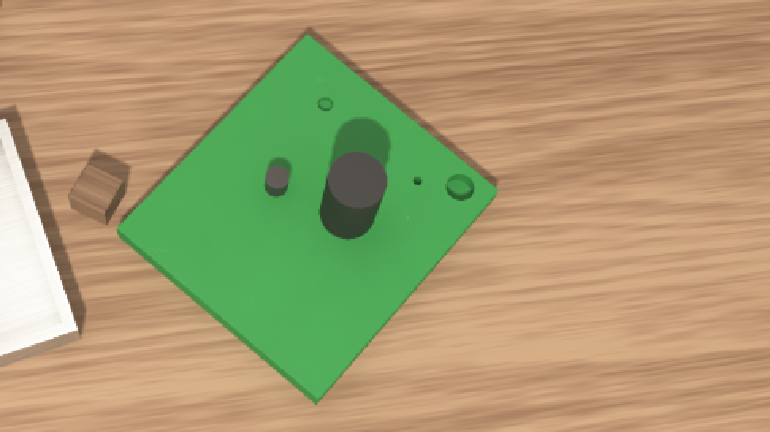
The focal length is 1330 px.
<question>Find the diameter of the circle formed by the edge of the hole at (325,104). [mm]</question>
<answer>roughly 8 mm</answer>
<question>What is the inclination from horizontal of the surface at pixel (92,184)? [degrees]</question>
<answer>roughly 0°</answer>
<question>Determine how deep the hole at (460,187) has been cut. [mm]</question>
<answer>roughly 9 mm</answer>
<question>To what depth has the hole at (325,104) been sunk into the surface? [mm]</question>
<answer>roughly 4 mm</answer>
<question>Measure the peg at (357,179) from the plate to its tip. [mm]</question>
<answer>roughly 49 mm</answer>
